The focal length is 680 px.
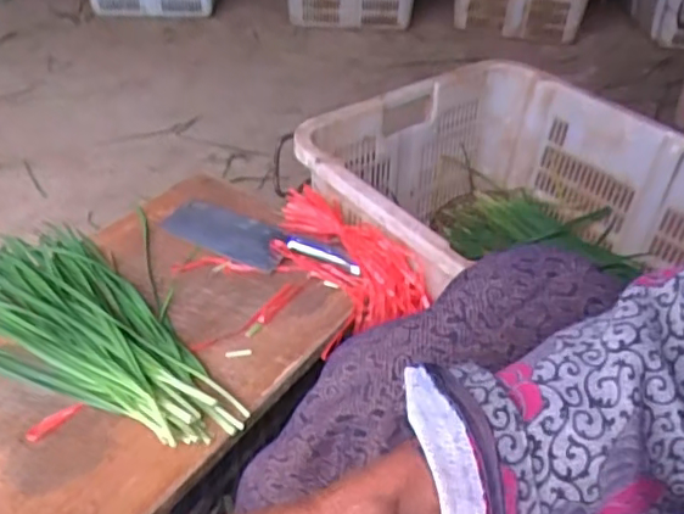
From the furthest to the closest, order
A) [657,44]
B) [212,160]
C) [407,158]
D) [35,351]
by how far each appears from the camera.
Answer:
[657,44]
[212,160]
[407,158]
[35,351]

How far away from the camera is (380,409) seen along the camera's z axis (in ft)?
1.405

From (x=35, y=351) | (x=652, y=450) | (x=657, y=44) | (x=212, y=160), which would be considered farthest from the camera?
(x=657, y=44)

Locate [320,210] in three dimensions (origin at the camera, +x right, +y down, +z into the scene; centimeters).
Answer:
(-2.9, -6.3, 91.8)

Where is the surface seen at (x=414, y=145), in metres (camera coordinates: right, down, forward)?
(0.128, -0.196, 1.199)

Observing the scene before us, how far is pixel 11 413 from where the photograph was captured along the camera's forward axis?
2.192 ft

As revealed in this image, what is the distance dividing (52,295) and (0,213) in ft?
2.634

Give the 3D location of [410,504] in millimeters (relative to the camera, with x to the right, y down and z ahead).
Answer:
(31, 112, 309)

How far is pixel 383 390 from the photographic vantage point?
0.433 meters

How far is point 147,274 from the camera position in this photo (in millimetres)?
834

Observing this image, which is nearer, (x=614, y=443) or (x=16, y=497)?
(x=614, y=443)

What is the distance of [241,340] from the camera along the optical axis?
0.752 m

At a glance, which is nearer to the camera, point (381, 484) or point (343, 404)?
point (381, 484)

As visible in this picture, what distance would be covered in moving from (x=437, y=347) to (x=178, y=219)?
562 mm

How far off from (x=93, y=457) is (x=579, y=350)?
1.538 ft

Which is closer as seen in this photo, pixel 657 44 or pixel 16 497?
pixel 16 497

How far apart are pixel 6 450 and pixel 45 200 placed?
1.001 m

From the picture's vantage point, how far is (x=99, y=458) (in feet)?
2.070

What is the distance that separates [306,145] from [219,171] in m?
0.765

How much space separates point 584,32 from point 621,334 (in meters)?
2.092

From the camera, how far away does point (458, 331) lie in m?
0.458

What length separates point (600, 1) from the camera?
2.030m

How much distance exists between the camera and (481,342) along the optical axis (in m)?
0.452
